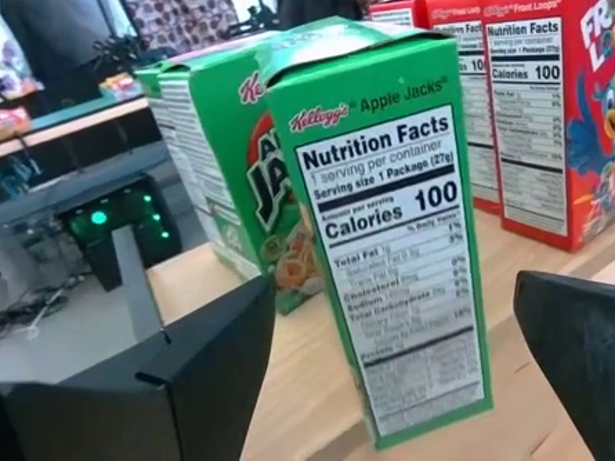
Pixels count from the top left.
- the red cereal box located at (451, 3) along-axis offset from the gripper tips (m): 0.14
- required lateral move for the red cereal box located at (451, 3): right
- fingertip line-up move for the green cereal box located at (358, 76) (m): left 0.01 and up 0.05
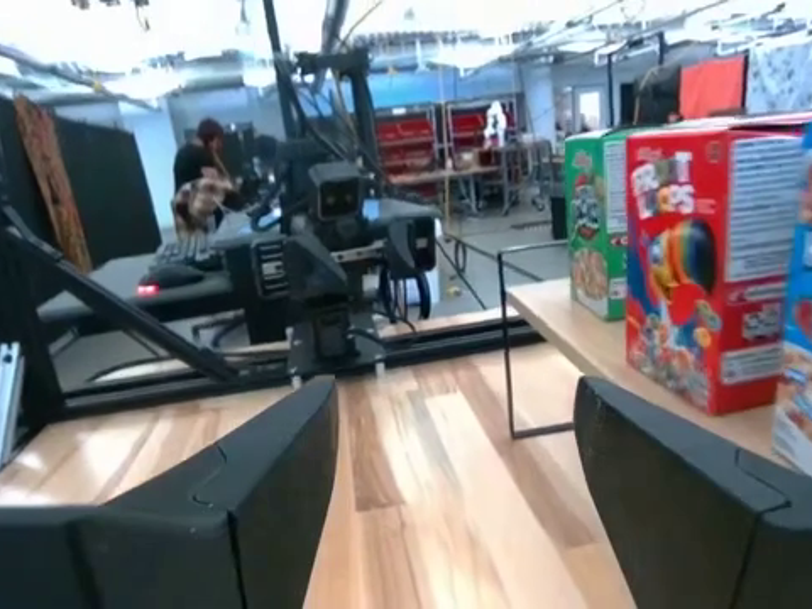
- the red box located at (713, 176) along-axis offset from the gripper tips (m): 0.15
- required lateral move for the red box located at (713, 176): right
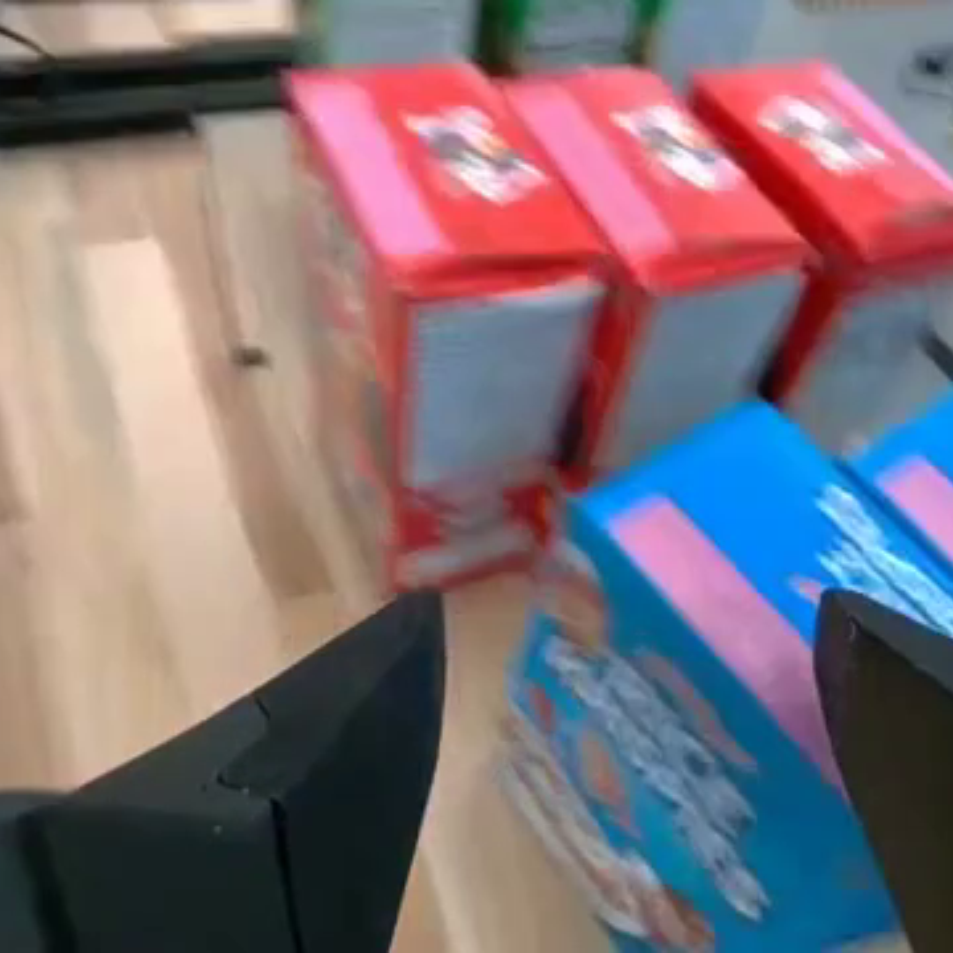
- the small red box located at (901, 228) along-axis offset from the gripper tips (m): 0.10
- required lateral move for the small red box located at (901, 228): right
